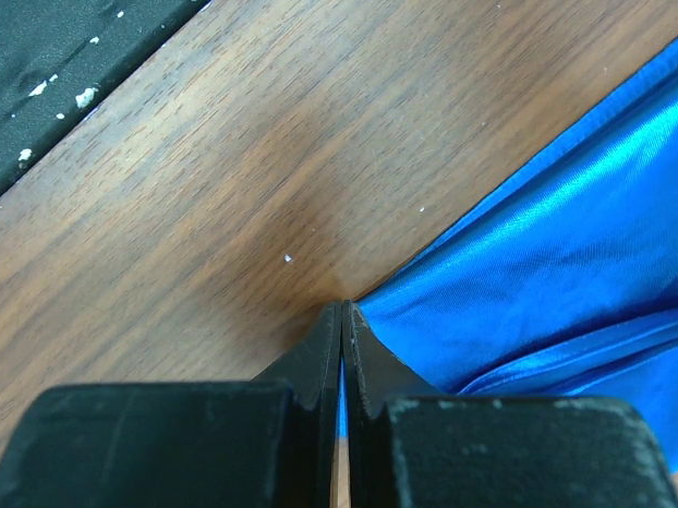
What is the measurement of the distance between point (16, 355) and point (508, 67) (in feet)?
0.606

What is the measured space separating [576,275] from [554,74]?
74 mm

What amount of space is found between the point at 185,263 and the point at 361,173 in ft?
0.209

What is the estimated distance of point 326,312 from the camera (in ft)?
0.430

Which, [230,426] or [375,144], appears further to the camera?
[375,144]

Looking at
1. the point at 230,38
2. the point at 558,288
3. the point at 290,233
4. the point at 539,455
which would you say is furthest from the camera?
the point at 558,288

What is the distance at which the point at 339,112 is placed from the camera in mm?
134

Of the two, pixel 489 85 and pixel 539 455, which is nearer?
pixel 539 455

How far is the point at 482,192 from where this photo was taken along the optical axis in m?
0.151

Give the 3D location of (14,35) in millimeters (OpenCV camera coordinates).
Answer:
(-83, -56, 110)

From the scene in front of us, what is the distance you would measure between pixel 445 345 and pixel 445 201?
0.056m

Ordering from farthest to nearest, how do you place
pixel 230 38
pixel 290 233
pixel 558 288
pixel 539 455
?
pixel 558 288 → pixel 290 233 → pixel 230 38 → pixel 539 455

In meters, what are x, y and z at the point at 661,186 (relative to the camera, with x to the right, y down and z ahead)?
(0.120, -0.025, 0.156)

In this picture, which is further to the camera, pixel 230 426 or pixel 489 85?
pixel 489 85

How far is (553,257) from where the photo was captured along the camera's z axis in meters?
0.159

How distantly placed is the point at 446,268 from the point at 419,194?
28 millimetres

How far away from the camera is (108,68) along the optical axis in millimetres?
117

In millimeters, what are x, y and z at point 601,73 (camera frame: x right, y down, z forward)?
(91, -63, 146)

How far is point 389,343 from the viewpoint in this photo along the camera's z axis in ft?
0.524

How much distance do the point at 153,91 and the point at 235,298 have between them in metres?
0.068

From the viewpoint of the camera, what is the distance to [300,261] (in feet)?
0.478

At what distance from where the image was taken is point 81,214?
0.128 meters

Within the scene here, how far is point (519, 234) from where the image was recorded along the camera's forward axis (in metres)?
0.153
